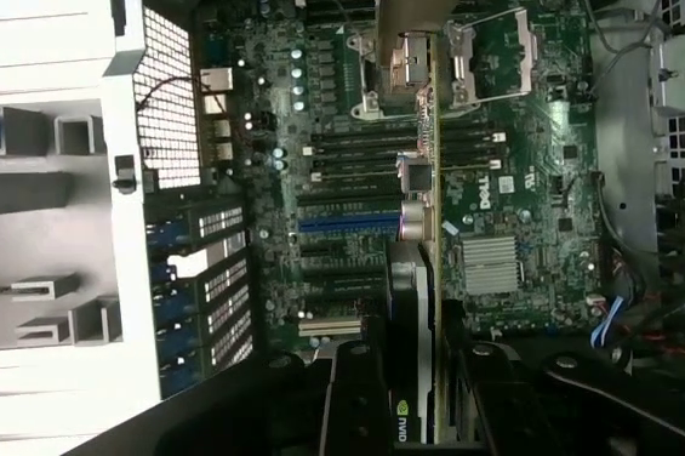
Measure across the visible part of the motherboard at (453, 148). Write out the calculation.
Actual size ≈ 29.8 cm
Edges: (221, 167), (595, 137)
Size in pixels = √((595 - 221)² + (167 - 137)²) = 375 px
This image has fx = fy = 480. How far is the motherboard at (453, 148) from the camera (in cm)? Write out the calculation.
Distance from the camera = focal length · actual size / size in pixels = 480 · 29.8 / 375 = 38.1 cm
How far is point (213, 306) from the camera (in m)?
0.30
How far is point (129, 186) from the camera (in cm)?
23.6
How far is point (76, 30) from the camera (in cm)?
40.6
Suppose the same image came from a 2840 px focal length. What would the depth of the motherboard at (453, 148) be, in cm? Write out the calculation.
Distance from the camera = focal length · actual size / size in pixels = 2840 · 29.8 / 375 = 225.7 cm
